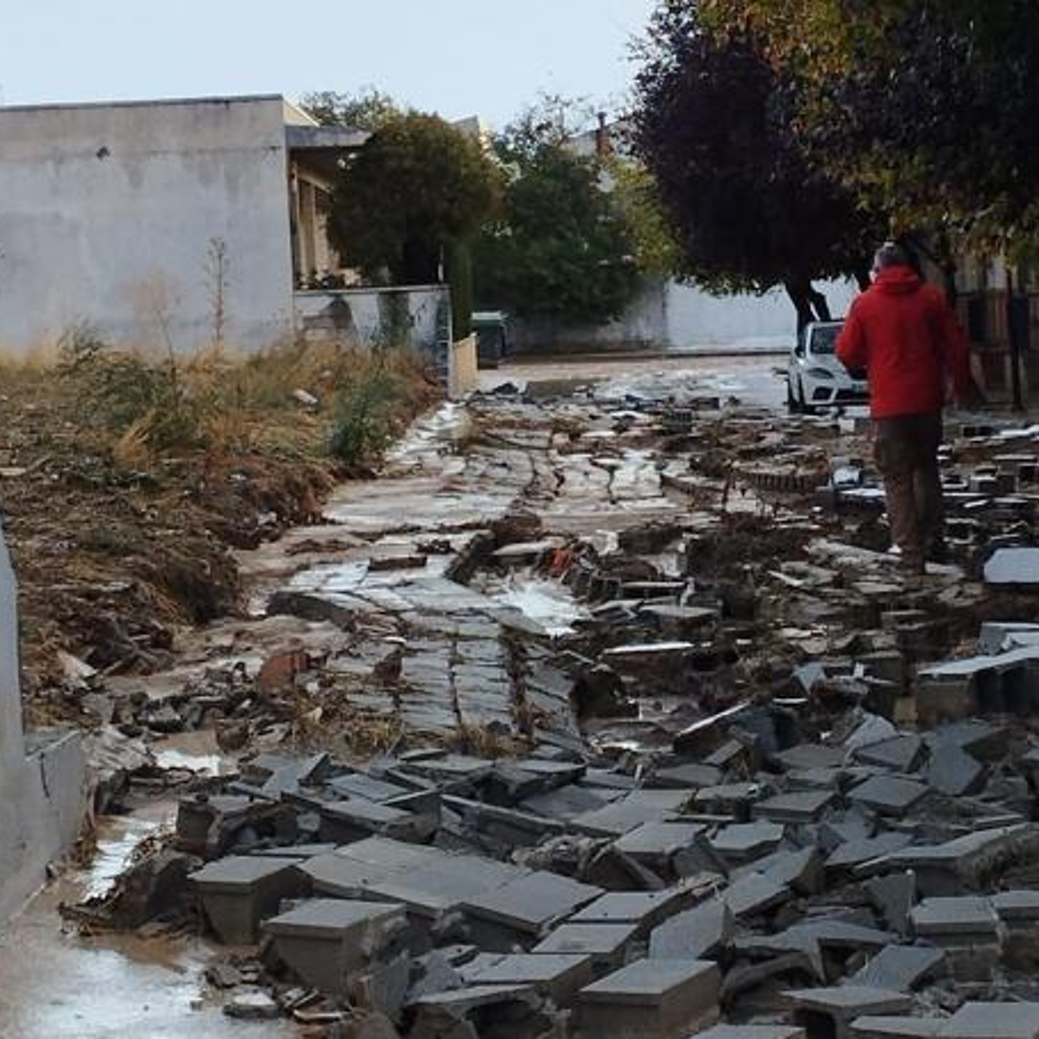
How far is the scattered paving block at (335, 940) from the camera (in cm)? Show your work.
Edges: (263, 930), (407, 930)
True size ≈ 36.4 cm
Size in the image = 407 - 263 = 144 px
Focal length ≈ 2120 px
Depth = focal length × true size / size in the image = 2120 × 36.4 / 144 = 535.9 cm
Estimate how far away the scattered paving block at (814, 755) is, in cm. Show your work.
Edges: (775, 759), (845, 753)
True size ≈ 25.0 cm
Size in the image = √((845 - 775)² + (759 - 753)²) = 70 px
Depth = focal length × true size / size in the image = 2120 × 25.0 / 70 = 757.1 cm
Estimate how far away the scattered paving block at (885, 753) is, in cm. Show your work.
Edges: (852, 752), (922, 764)
True size ≈ 24.5 cm
Size in the image = √((922 - 852)² + (764 - 752)²) = 71 px
Depth = focal length × true size / size in the image = 2120 × 24.5 / 71 = 731.5 cm
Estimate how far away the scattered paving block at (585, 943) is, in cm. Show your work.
Edges: (532, 951), (636, 926)
True size ≈ 26.7 cm
Size in the image = √((636 - 532)² + (951 - 926)²) = 107 px
Depth = focal length × true size / size in the image = 2120 × 26.7 / 107 = 529.0 cm
